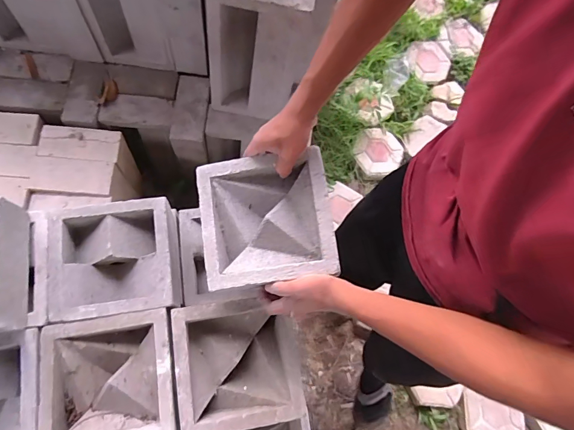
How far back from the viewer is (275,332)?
2.269ft

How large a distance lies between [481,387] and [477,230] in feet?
0.506

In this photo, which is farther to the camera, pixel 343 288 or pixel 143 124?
pixel 143 124

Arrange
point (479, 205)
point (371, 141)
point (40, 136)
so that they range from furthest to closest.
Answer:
point (371, 141) → point (40, 136) → point (479, 205)

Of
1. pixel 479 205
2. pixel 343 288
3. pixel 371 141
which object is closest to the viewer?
pixel 479 205

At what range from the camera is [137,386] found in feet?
2.048

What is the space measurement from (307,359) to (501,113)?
117.5 cm

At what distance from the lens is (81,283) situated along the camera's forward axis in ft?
2.118

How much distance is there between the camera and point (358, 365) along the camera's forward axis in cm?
132.5

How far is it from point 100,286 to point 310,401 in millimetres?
883

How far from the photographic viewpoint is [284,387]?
0.649 metres

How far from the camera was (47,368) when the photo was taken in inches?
23.55

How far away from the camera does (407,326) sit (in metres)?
0.453

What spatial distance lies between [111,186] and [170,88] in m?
0.325

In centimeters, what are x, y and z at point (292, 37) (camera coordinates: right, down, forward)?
(1.1, -36.8, 79.6)

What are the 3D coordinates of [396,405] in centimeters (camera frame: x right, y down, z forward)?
(36.1, 63.2, 129.3)

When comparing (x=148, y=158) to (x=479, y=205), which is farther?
(x=148, y=158)

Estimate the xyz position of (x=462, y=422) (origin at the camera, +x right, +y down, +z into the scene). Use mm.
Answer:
(569, 677, 1282)

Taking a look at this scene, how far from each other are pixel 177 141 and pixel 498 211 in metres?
0.905

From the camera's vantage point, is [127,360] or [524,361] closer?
[524,361]

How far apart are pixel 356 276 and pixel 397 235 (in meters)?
0.123

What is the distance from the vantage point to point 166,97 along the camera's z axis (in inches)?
42.20

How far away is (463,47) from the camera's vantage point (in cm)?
169.8
